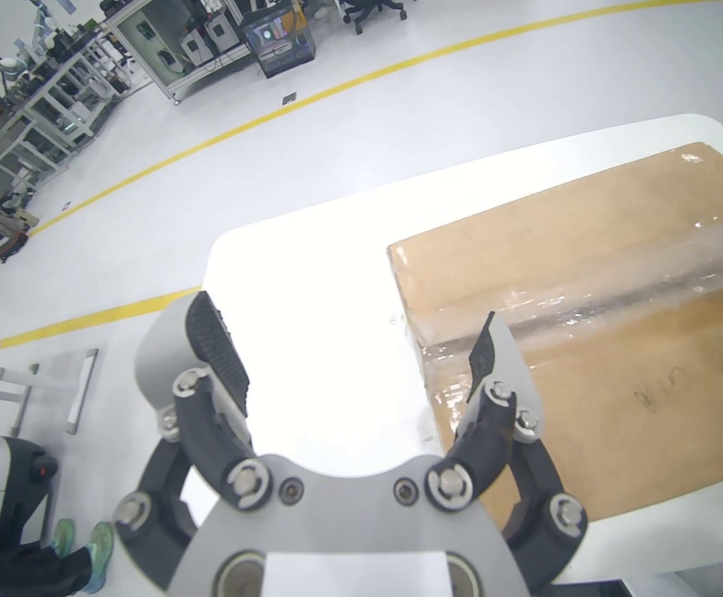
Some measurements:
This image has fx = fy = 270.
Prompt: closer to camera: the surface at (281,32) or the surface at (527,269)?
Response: The surface at (527,269).

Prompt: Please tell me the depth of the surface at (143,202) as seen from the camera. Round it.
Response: 2.1 m.

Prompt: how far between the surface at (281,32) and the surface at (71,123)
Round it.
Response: 3.2 m.

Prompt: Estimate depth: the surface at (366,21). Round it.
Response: 2.2 m.

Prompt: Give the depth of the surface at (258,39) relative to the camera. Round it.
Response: 2.1 m.

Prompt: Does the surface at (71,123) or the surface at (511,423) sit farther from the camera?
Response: The surface at (71,123).

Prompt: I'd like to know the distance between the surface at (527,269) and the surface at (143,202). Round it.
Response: 2.7 m.

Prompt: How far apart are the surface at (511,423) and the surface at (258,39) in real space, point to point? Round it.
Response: 3.1 m.

